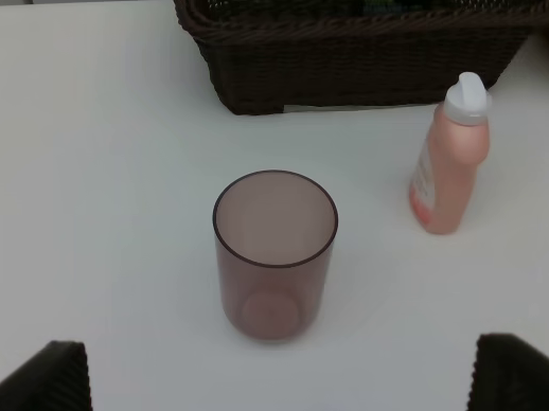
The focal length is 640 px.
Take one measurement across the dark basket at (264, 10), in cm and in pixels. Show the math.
Actual span ≈ 26.3 cm
Edge pixels: (184, 29), (533, 29)
Span in pixels = 533 - 184 = 349 px
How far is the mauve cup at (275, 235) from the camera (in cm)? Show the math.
Actual span ≈ 10.7 cm
Edge pixels: (275, 171), (275, 340)
Span in pixels = 340 - 171 = 169 px
Distance = focal length · actual span / span in pixels = 640 · 10.7 / 169 = 40.5 cm
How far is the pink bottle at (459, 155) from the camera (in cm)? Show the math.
Actual span ≈ 4.1 cm
Edge pixels: (425, 143), (481, 163)
Span in pixels = √((481 - 425)² + (163 - 143)²) = 59 px
Distance = focal length · actual span / span in pixels = 640 · 4.1 / 59 = 44.5 cm
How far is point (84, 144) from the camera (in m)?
0.524
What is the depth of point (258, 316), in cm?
37.9
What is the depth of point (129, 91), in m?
0.568
